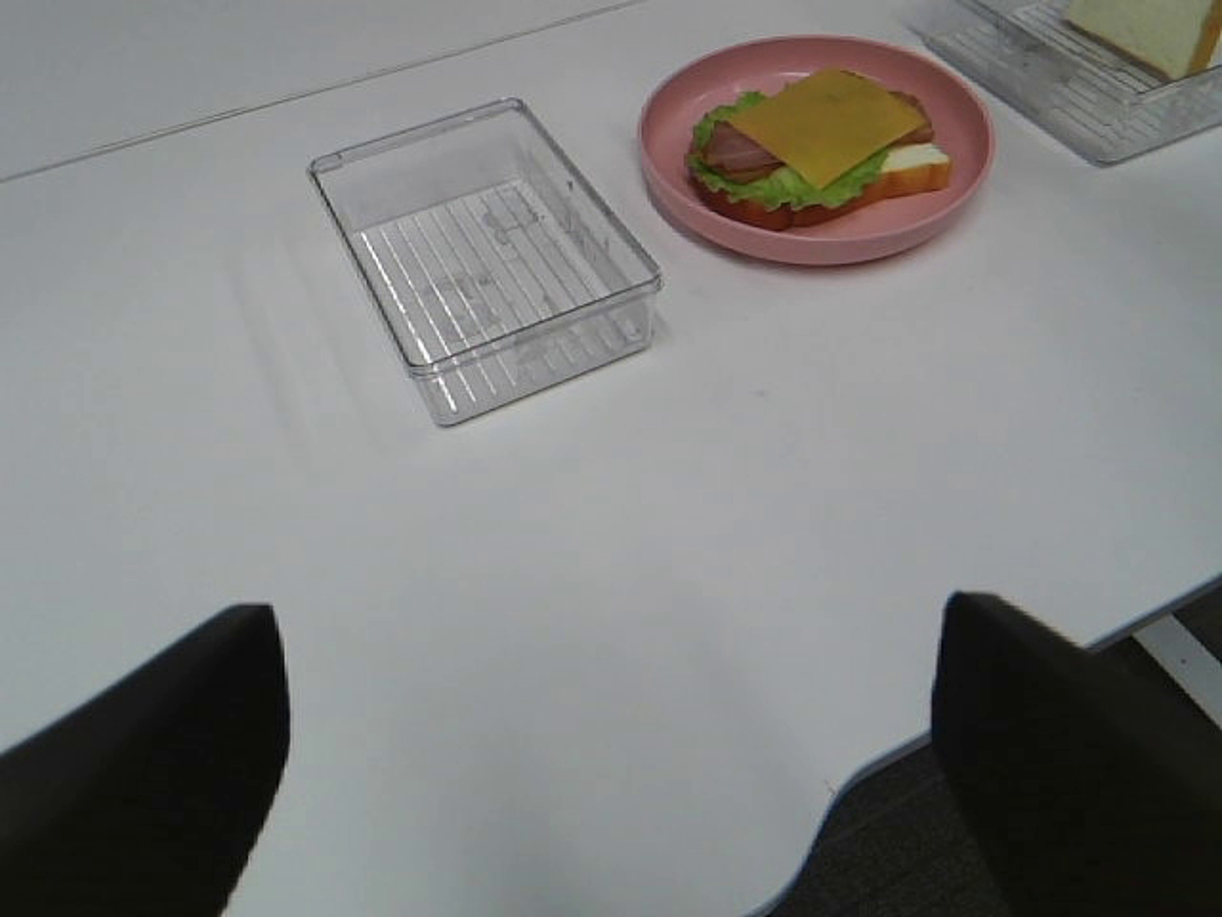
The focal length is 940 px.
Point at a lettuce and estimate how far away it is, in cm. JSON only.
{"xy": [778, 190], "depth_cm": 53.3}
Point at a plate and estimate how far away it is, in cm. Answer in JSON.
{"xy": [881, 230], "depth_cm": 53.9}
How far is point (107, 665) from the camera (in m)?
0.393
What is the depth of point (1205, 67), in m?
0.610
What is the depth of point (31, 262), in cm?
56.7
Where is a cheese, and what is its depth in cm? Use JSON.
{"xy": [829, 119], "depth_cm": 55.8}
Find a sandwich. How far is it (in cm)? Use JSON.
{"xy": [808, 153], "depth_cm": 53.9}
